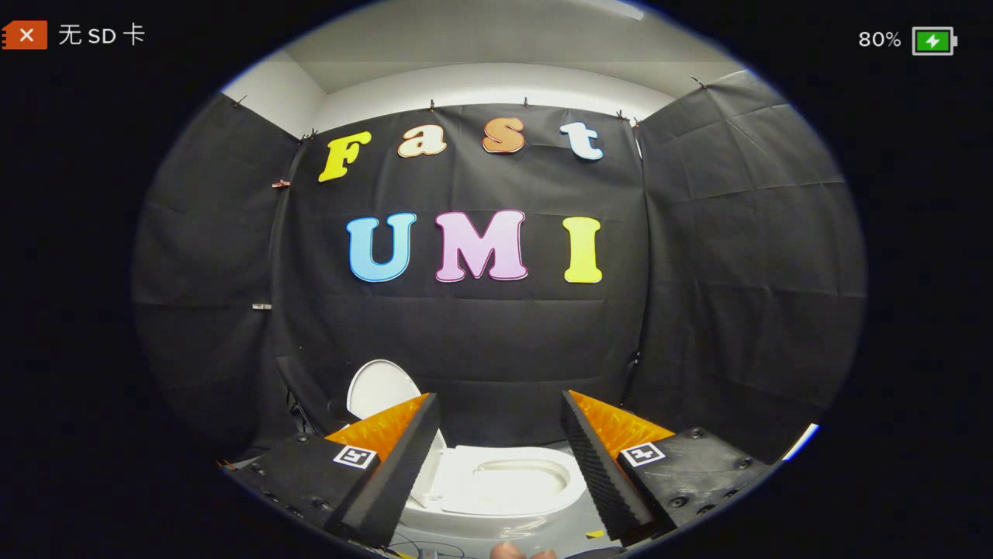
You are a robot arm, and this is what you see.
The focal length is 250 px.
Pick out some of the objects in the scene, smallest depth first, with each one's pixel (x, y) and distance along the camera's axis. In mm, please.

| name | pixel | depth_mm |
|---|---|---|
| blue letter U | [362, 265] | 961 |
| yellow letter F | [343, 150] | 962 |
| black curtain | [498, 356] | 991 |
| pink letter M | [501, 237] | 996 |
| yellow letter I | [582, 269] | 1006 |

